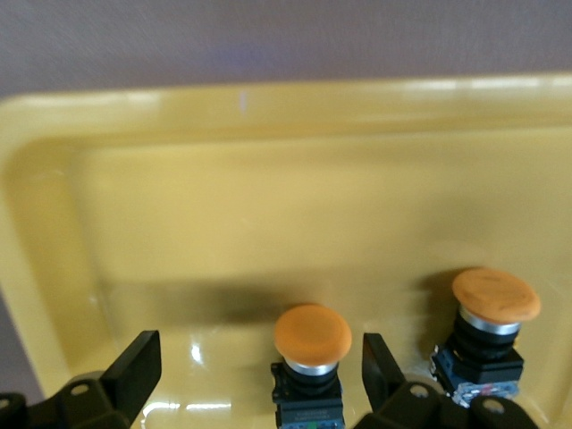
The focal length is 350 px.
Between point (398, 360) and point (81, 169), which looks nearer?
point (81, 169)

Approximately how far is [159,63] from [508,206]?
18.0 centimetres

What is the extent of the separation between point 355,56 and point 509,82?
0.060 m

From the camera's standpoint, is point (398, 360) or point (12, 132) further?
point (398, 360)

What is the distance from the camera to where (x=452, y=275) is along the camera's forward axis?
0.191 meters

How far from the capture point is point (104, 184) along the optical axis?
15.6 centimetres

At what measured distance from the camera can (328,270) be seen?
18.3 cm

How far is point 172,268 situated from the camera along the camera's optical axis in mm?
175

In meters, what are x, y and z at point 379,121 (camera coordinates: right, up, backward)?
(0.034, 0.035, -0.129)

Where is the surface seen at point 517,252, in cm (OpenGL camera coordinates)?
(12.7, -2.0, -18.9)

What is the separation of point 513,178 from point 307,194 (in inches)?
4.12

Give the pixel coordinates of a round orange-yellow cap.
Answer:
(311,336)

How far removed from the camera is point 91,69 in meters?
0.140

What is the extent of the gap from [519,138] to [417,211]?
5.9cm

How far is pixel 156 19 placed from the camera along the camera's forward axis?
135mm

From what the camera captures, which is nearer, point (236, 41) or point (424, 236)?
point (236, 41)

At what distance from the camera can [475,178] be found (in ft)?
0.560

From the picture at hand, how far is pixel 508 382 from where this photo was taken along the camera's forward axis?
183 millimetres
